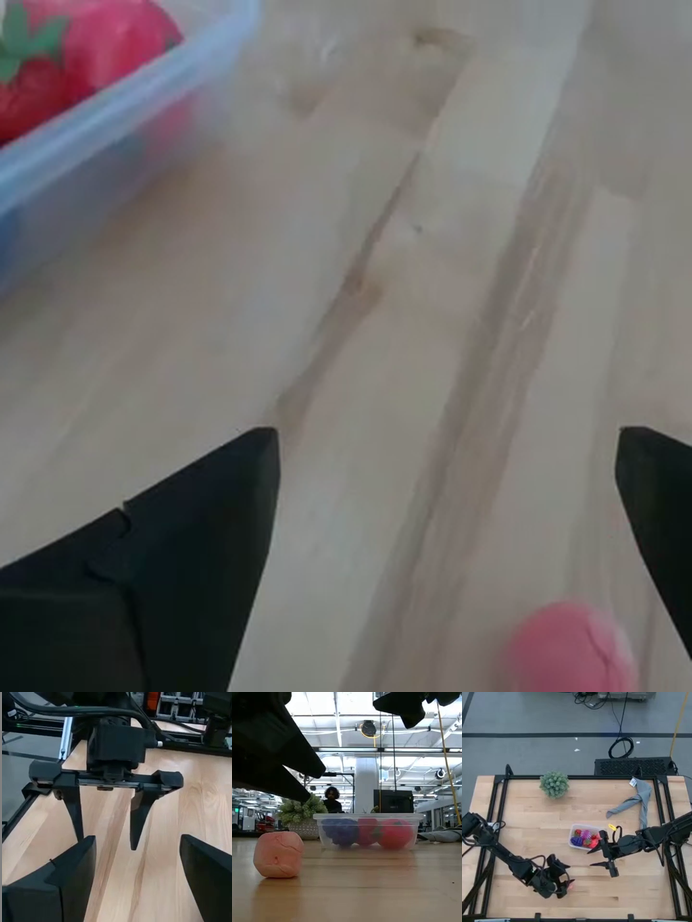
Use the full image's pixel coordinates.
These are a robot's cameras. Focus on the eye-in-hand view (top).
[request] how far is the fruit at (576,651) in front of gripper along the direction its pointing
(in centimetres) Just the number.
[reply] 2.2
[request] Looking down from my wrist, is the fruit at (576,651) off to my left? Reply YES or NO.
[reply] NO
